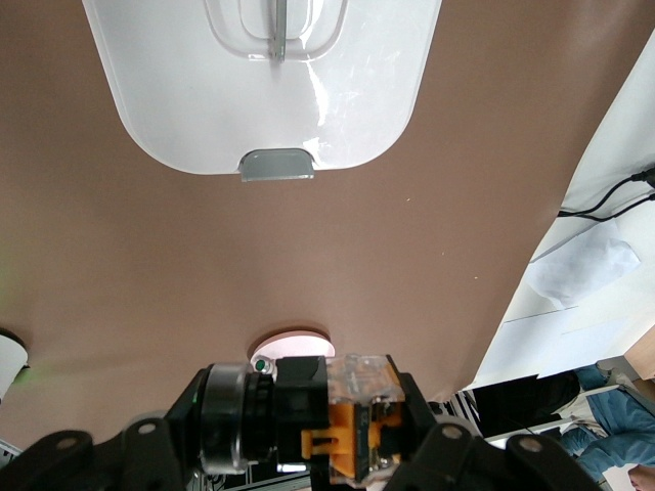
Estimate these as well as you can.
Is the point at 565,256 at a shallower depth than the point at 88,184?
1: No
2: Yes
1
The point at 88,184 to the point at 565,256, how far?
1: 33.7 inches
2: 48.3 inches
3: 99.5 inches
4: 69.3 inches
1
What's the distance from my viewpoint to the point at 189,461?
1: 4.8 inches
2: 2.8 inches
1
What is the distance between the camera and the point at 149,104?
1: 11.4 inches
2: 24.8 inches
1
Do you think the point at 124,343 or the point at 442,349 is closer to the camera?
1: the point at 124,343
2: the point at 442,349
1
